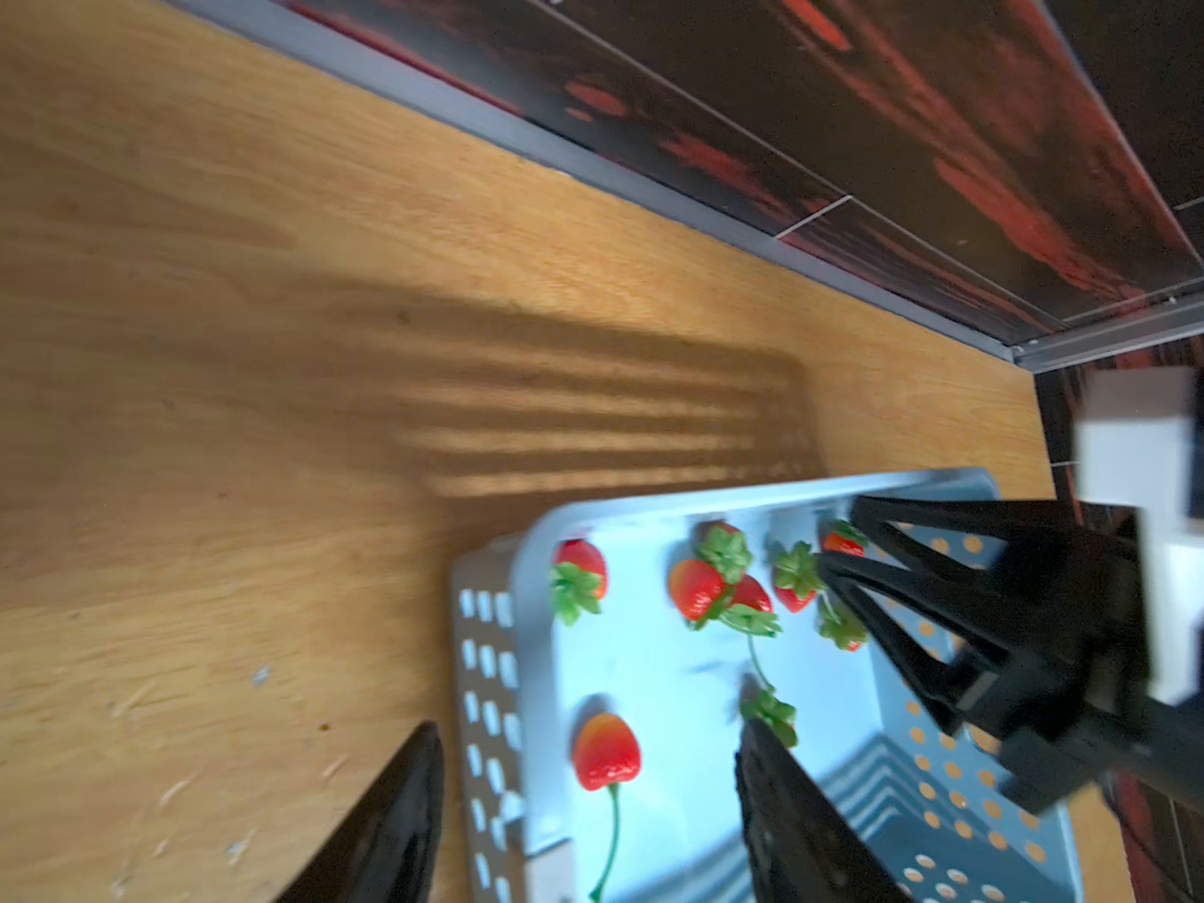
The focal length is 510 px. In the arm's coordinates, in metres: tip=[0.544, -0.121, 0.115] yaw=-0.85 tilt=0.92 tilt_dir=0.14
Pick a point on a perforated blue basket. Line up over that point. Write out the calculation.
Perforated blue basket: at (488, 703)
Spot straight below the gripper: (573, 739)
Gap right in the picture ≈ 0.017 m (as if seen from straight overhead; perspective puts the point's pixel left of the landing spot)
Gap up in the picture ≈ -0.006 m (as if seen from straight overhead; perspective puts the point's pixel above the landing spot)
Picture right, in the arm's axes = (cos(yaw), sin(yaw)) = (cos(-0.85), sin(-0.85)) = (0.660, -0.751)
Picture up, in the arm's axes = (-sin(yaw), cos(yaw)) = (0.751, 0.660)
Move = gap right × picture right + gap up × picture up = 0.017 × (0.660, -0.751) + (-0.006) × (0.751, 0.660) = (0.007, -0.017) m
New position = tip + move = (0.544, -0.121) + (0.007, -0.017) = (0.551, -0.138) m
Length of the move = √(0.007² + (-0.017)²) = 0.018 m
Lined up before the move (within 0.02 m)? 0.018 < 0.02, so yes
